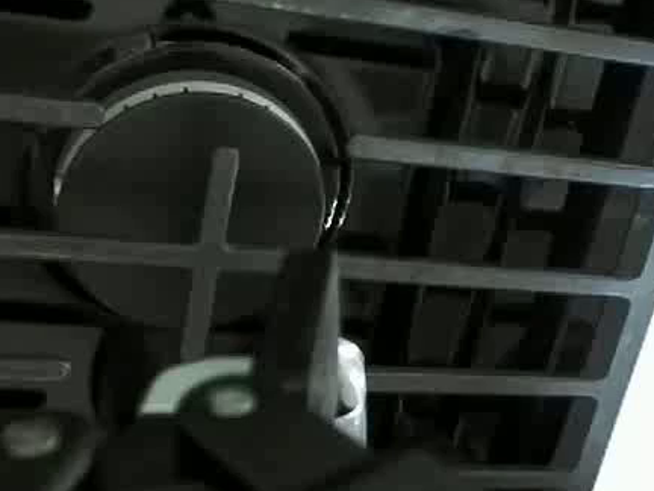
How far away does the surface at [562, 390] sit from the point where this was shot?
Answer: Approximately 495 mm.
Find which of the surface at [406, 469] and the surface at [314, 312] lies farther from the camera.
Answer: The surface at [314, 312].
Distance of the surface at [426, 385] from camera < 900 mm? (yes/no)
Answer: Yes.
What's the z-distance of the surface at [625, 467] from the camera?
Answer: Approximately 558 mm.
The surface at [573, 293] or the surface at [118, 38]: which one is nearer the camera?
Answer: The surface at [118, 38].
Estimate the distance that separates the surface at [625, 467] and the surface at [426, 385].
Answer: Approximately 144 mm.
